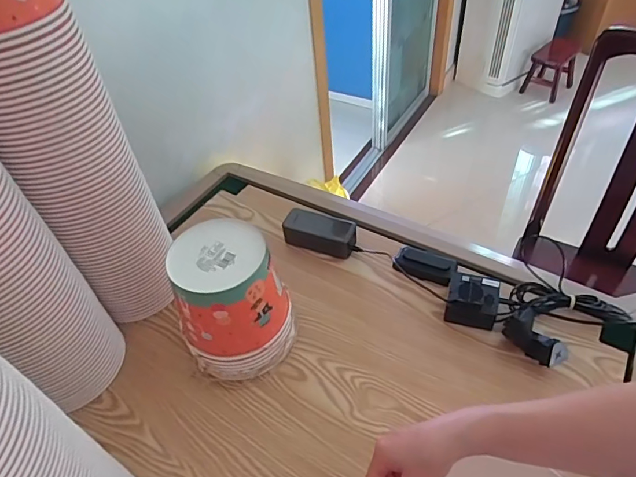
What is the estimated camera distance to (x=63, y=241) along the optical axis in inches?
24.82

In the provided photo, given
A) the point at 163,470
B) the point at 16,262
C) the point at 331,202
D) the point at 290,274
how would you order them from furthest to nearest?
the point at 331,202
the point at 290,274
the point at 163,470
the point at 16,262

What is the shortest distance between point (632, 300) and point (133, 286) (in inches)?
45.37

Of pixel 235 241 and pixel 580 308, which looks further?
pixel 580 308

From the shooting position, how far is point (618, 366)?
0.660m

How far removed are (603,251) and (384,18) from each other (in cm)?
146.6

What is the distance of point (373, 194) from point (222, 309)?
1678 millimetres

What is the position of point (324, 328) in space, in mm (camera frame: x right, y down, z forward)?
(11, 145, 742)

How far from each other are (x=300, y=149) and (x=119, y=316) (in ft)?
3.745

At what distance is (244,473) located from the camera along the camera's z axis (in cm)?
59.9

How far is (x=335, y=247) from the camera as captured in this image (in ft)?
2.726

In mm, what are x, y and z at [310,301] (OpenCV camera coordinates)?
(-12, 105, 776)

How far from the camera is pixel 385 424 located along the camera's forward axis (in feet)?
2.064

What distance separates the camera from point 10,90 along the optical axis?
504mm

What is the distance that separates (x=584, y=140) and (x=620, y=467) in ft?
8.168

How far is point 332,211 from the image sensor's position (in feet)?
3.029

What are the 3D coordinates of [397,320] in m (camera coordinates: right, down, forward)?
(0.131, 0.133, 0.745)

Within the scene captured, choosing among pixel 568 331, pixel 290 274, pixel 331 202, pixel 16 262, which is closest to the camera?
pixel 16 262

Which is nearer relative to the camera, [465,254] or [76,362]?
[76,362]

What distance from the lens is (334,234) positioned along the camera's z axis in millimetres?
820

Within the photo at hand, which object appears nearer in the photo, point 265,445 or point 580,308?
point 265,445

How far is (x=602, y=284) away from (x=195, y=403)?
112.3 cm

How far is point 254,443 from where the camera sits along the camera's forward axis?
0.623 m
